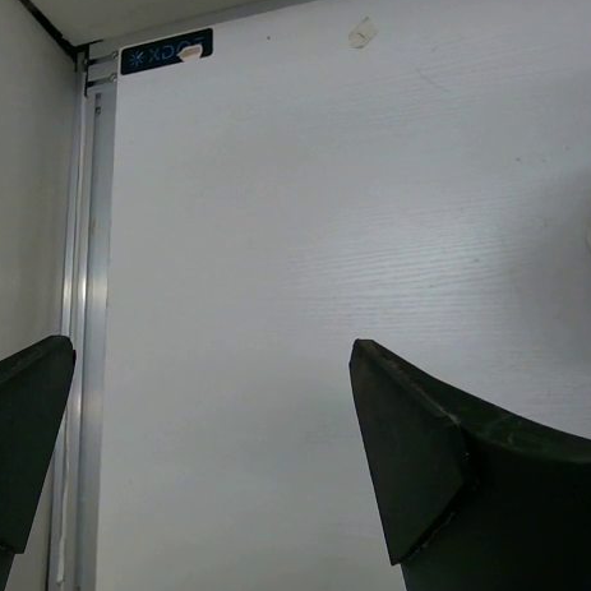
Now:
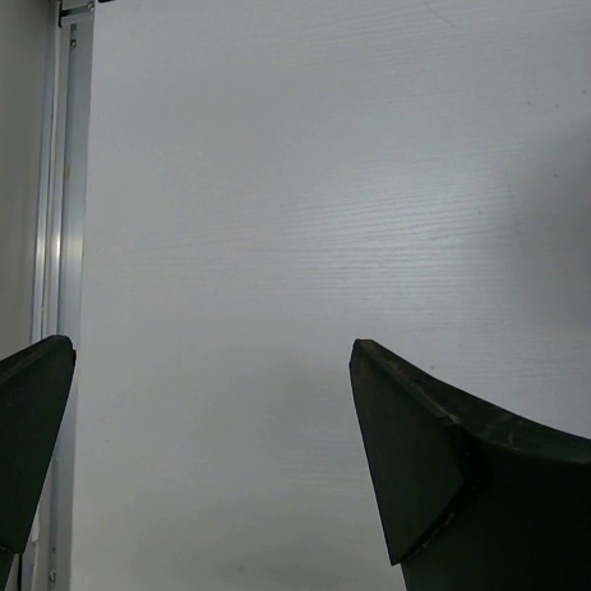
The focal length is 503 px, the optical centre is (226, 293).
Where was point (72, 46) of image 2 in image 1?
[96, 113]
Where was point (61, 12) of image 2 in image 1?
[87, 83]
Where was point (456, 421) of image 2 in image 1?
on the gripper
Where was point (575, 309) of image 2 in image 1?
[571, 351]
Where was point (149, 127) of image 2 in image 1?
[168, 185]
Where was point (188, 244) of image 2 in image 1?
[204, 293]
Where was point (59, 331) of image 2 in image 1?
[84, 376]
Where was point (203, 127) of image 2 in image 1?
[217, 185]
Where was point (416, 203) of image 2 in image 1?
[416, 253]
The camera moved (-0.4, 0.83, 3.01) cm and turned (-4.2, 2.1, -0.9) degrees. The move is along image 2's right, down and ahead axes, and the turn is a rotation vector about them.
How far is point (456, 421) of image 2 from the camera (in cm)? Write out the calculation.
Same point in image 1: it moves with the camera, so can't triangulate
Depth by eye: about 8.4 cm
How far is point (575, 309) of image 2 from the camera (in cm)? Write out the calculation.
Same point in image 1: (571, 351)
Lens distortion: small
Without the rotation = (571, 351) rotated by (4.2, -2.1, 0.9) degrees = (542, 318)
Disparity in x = 542 - 575 = -33 px
Pixels from centre = 542 - 226 = 316 px
Depth = (focal length * move right - pixels from centre * move ahead) / disparity = (503 * (-0.4) - 316 * 3.01) / (-33) = (-201.2 - 951.16) / (-33) = -1152.36 / (-33) = 34.9 cm
